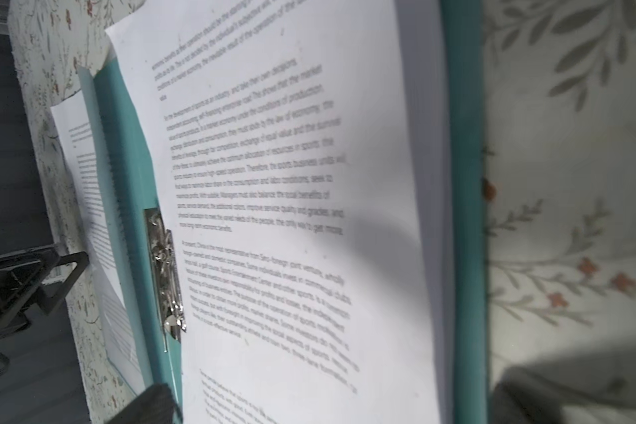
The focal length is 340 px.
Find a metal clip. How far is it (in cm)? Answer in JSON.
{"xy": [158, 236], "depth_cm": 23.1}
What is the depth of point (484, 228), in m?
0.090
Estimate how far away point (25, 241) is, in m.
0.629
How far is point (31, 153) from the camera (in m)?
0.639
